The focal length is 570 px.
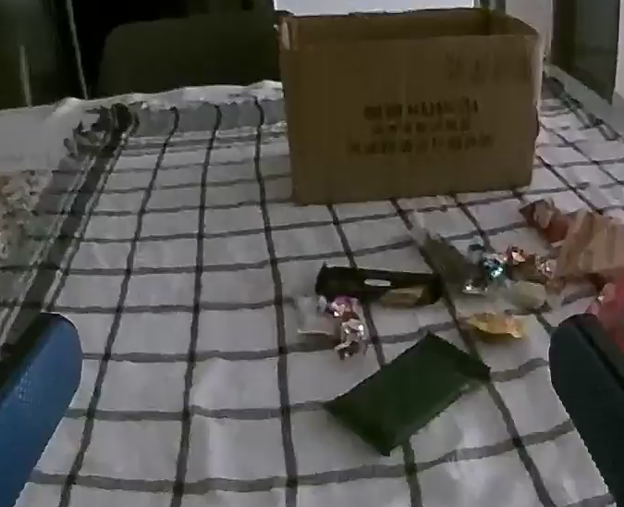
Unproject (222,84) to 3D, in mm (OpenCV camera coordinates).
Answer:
(-154, -285, 931)

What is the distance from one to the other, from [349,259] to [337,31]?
0.264 m

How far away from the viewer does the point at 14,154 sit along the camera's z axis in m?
0.713

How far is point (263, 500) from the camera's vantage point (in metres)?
0.270

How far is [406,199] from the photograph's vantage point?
0.524m

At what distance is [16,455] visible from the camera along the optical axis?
0.081 metres

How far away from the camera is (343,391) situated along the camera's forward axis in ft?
1.085

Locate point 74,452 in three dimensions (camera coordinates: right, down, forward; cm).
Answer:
(-13.5, 11.9, 29.5)

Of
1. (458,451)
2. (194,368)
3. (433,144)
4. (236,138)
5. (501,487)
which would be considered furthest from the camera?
(236,138)

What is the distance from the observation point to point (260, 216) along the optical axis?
51.8cm

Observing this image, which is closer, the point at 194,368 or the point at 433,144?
the point at 194,368

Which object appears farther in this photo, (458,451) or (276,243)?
(276,243)

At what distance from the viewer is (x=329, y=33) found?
22.33 inches

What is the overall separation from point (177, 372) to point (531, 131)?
36.5 cm

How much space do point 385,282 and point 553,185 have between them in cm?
23.5

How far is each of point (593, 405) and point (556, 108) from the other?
0.701 metres

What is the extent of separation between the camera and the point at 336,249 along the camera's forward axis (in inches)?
18.19

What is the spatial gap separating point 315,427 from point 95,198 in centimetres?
38.0

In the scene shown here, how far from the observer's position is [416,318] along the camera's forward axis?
381 mm

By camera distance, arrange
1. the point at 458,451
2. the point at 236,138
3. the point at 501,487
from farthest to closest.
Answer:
1. the point at 236,138
2. the point at 458,451
3. the point at 501,487

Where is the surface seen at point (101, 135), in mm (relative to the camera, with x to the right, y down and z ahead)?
(-291, -155, 734)

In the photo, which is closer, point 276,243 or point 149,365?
point 149,365

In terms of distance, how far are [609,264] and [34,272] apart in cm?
46.0
